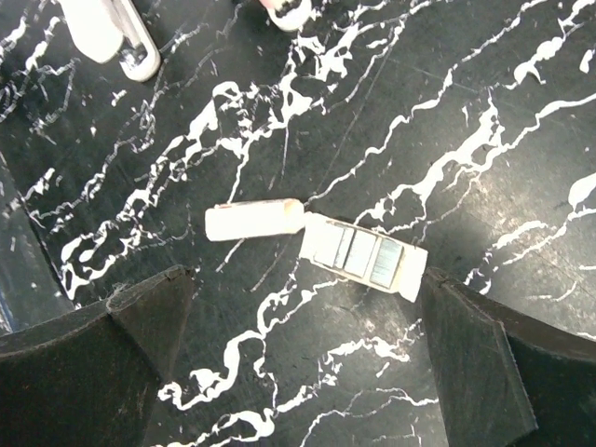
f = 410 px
[request] What distance is the spot at pixel [210, 392] from the camera at?
[reply] The camera is separated from the spot at pixel [210, 392] by 28 centimeters.
[request] Can you tell me whether the spot at pixel [481, 141] or the spot at pixel [342, 101] is closer to the camera?
[reply] Weighing the spot at pixel [481, 141] against the spot at pixel [342, 101] for camera distance, the nearer is the spot at pixel [481, 141].
[request] camera-to-spot at pixel [141, 239] minus camera-to-spot at pixel [484, 65]?
[reply] The depth offset of the spot at pixel [141, 239] relative to the spot at pixel [484, 65] is 9 centimeters.
[request] The spot at pixel [466, 418] — depth?
[reply] Along the camera's viewing axis, the spot at pixel [466, 418] is 10 centimeters out.
[request] I want to know how far the spot at pixel [175, 169] is from the camera.
[reply] The camera sees the spot at pixel [175, 169] at a depth of 30 centimeters.
[request] How distant is the spot at pixel [484, 65] from the spot at pixel [481, 141]?
[reply] The direct distance between the spot at pixel [481, 141] and the spot at pixel [484, 65] works out to 4 centimeters.
[request] Estimate, in the real 3D scene, the distance from the spot at pixel [210, 392] to the spot at pixel [466, 418].
[reply] The segment joining the spot at pixel [210, 392] and the spot at pixel [466, 418] has a length of 22 centimeters.
